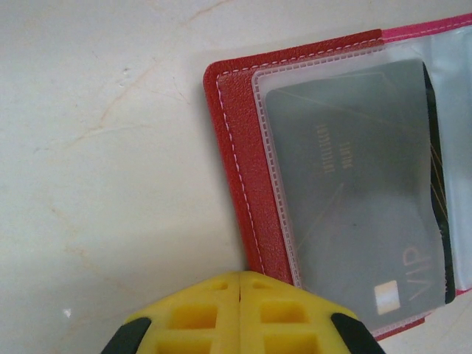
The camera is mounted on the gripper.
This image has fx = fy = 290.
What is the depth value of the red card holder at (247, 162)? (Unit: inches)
That's 3.3 inches.
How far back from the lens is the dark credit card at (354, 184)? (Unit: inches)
Depth: 3.6 inches.
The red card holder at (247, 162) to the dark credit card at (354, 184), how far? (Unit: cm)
3.5 centimeters
